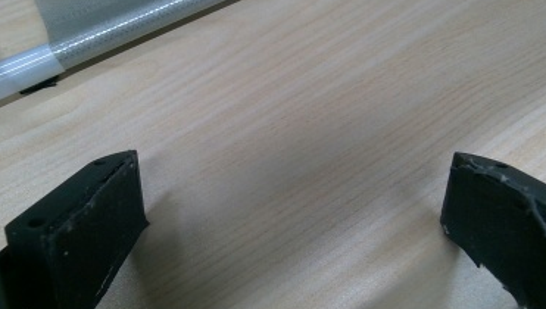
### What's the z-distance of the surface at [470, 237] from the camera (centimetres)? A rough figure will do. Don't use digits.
Eight centimetres.

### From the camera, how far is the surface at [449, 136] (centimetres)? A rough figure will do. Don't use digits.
Eleven centimetres.

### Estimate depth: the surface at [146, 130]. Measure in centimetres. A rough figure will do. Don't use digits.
Eleven centimetres.

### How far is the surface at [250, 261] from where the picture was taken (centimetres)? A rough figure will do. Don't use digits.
Ten centimetres.

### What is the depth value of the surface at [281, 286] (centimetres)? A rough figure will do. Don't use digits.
Nine centimetres.

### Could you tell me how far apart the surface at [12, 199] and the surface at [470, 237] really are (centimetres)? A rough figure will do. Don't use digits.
Thirteen centimetres.

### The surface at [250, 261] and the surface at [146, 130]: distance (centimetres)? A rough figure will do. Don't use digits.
Six centimetres.

